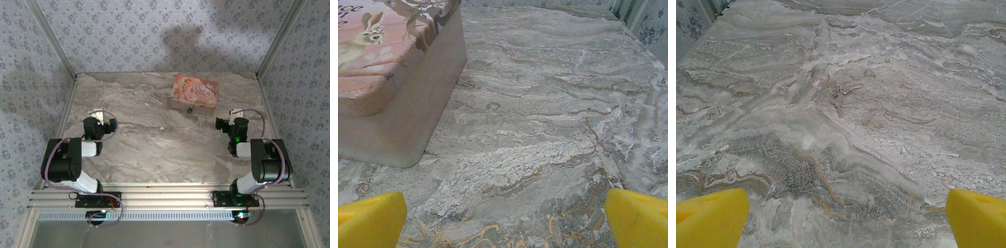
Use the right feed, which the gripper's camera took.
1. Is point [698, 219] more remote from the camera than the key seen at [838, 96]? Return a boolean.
False
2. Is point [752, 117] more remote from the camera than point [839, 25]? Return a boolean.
False
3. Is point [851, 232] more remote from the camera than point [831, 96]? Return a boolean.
False
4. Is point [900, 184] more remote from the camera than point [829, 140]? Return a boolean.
False
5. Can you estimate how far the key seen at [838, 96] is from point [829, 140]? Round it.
About 5 centimeters.
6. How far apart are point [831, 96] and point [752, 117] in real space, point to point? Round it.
About 8 centimeters.
